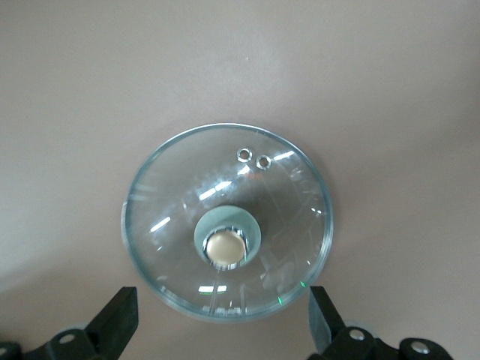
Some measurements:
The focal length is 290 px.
Query: Euclidean distance, fingertips → the lid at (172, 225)?
1) 11.3 inches 2) 4.5 inches 3) 17.7 inches 4) 7.2 inches
Result: 4) 7.2 inches
